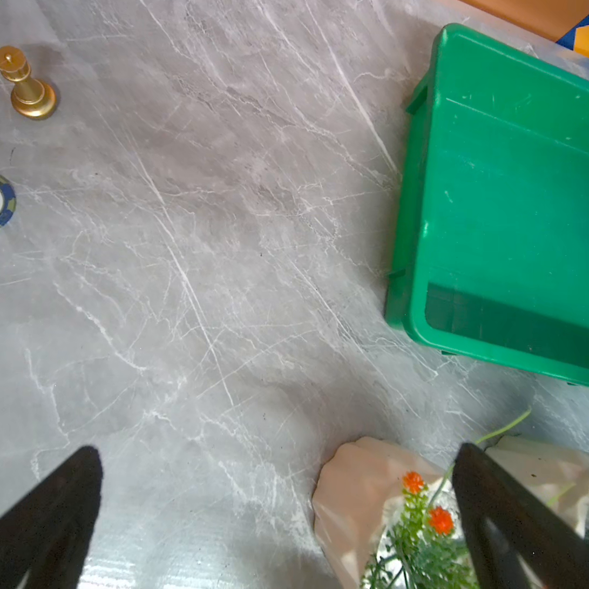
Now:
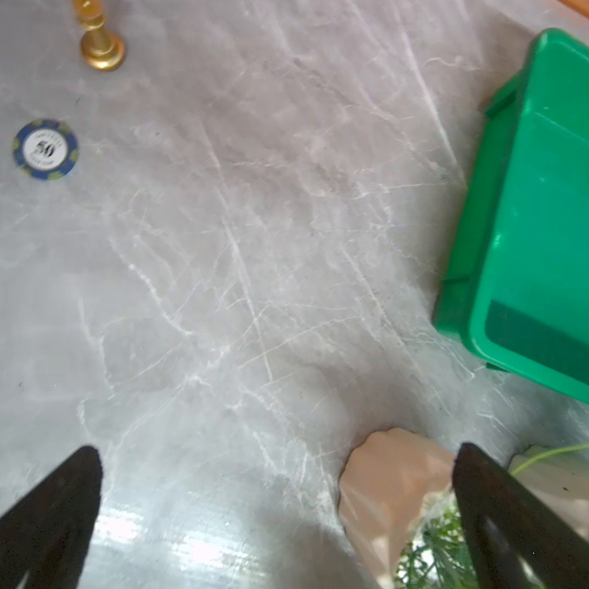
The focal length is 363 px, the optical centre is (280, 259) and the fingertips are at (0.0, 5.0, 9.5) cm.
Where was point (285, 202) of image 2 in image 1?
[231, 225]
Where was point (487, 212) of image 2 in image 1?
[415, 204]
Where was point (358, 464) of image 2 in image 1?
[327, 479]
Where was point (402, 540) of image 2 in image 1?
[367, 552]
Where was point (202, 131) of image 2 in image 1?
[141, 167]
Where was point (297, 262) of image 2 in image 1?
[249, 283]
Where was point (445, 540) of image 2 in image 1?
[410, 546]
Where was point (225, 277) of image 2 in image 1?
[176, 307]
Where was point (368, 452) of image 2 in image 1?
[336, 466]
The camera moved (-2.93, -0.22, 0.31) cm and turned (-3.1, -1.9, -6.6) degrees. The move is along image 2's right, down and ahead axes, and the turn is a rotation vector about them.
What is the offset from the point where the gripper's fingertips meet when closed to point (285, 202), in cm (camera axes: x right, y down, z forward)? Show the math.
Match in image 1: (231, 225)
Lens distortion: small
Corrected for the turn = (231, 225) rotated by (3.1, 1.9, 6.6) degrees = (248, 201)
Parallax in x = 248 - 285 = -37 px
Pixels from centre = 248 - 280 = -32 px
Depth = (focal length * move right - pixels from centre * move ahead) / parallax = (363 * (-2.93) - (-32) * 0.31) / (-37) = (-1063.59 - (-9.92)) / (-37) = -1053.67 / (-37) = 28.5 cm
Right of the camera: about 0.3 cm
Down from the camera: about -4.2 cm
From the fingertips = (right, down, depth) - fingertips = (0.3, -4.2, 28.5) - (0.0, 5.0, 9.5) = (0.3, -9.2, 19.0) cm
Between the fingers? no
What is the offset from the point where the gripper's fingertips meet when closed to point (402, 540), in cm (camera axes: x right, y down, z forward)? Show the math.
Match in image 1: (367, 552)
Lens distortion: small
Corrected for the turn = (367, 552) rotated by (3.1, 1.9, 6.6) degrees = (344, 531)
Parallax in x = 344 - 402 = -58 px
Pixels from centre = 344 - 280 = 64 px
Depth = (focal length * move right - pixels from centre * move ahead) / parallax = (363 * (-2.93) - 64 * 0.31) / (-58) = (-1063.59 - 19.84) / (-58) = -1083.43 / (-58) = 18.7 cm
Right of the camera: about 6.3 cm
Down from the camera: about 13.6 cm
From the fingertips = (right, down, depth) - fingertips = (6.3, 13.6, 18.7) - (0.0, 5.0, 9.5) = (6.3, 8.6, 9.2) cm
Between the fingers? no
